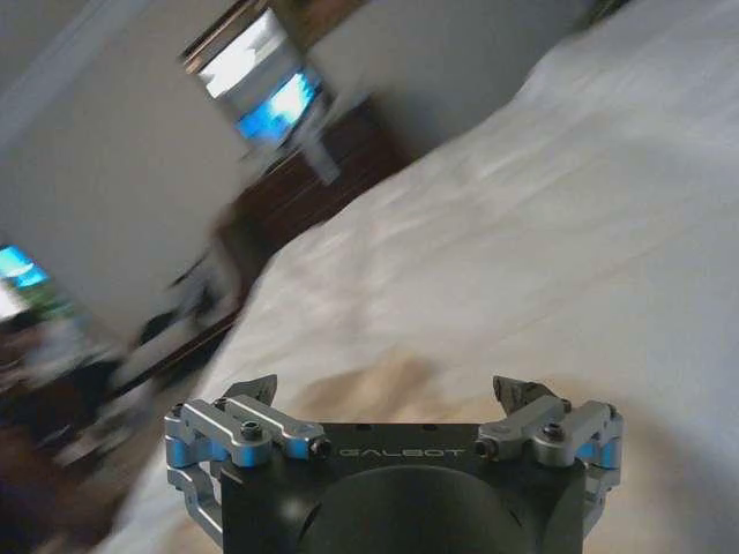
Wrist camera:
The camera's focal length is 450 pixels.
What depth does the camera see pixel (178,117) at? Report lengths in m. 3.42 m.
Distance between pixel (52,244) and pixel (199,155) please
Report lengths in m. 1.63 m.
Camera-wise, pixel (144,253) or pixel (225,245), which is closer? Pixel (225,245).
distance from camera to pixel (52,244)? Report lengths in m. 3.91 m.
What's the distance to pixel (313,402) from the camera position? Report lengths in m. 0.53 m.
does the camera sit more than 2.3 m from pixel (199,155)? Yes.
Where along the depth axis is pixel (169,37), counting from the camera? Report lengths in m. 3.18 m.
